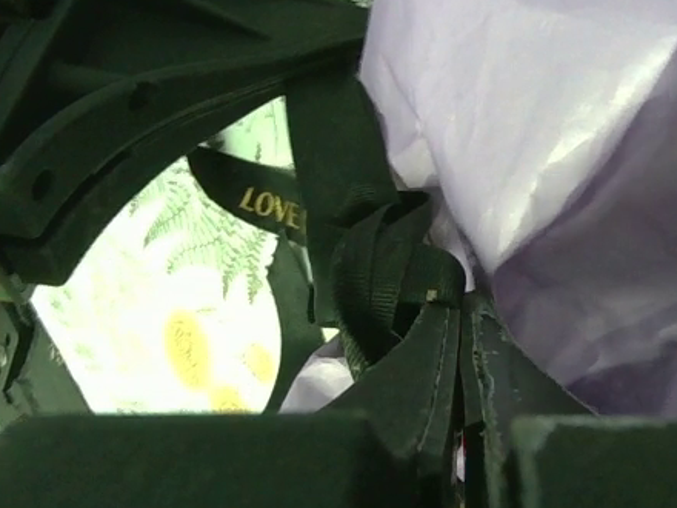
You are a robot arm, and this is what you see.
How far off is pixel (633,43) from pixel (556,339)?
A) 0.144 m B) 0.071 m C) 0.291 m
B)
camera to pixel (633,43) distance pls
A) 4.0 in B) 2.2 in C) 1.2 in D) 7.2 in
A)
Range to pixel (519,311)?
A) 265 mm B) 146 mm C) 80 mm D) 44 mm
B)
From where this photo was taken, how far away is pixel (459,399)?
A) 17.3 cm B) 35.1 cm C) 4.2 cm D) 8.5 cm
D)
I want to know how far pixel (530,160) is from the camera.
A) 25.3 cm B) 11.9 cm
B)
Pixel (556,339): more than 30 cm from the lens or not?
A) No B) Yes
A)
